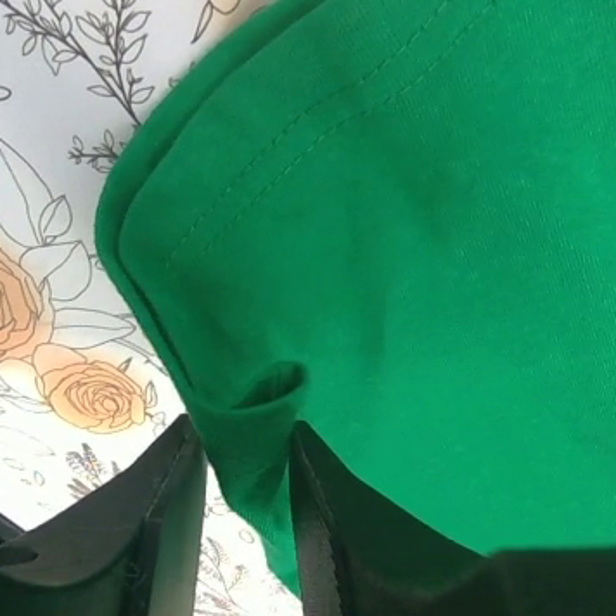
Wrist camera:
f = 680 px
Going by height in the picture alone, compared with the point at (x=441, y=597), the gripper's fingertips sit higher.
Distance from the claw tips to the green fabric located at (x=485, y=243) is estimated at 2.6in.
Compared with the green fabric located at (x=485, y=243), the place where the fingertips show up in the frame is lower.
